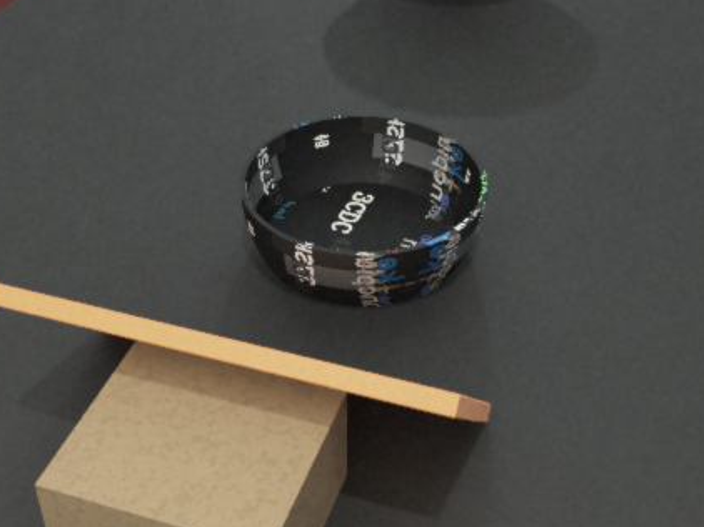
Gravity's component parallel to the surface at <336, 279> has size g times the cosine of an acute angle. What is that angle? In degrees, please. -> 12°.
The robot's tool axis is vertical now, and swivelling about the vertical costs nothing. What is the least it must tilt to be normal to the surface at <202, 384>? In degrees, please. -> 0°.
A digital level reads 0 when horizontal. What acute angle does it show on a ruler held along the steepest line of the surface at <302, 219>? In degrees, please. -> 0°.
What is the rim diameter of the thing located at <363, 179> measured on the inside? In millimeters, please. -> 108mm.
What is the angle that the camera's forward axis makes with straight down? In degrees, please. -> 51°.
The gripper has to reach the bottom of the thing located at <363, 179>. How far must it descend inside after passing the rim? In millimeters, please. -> 34mm.
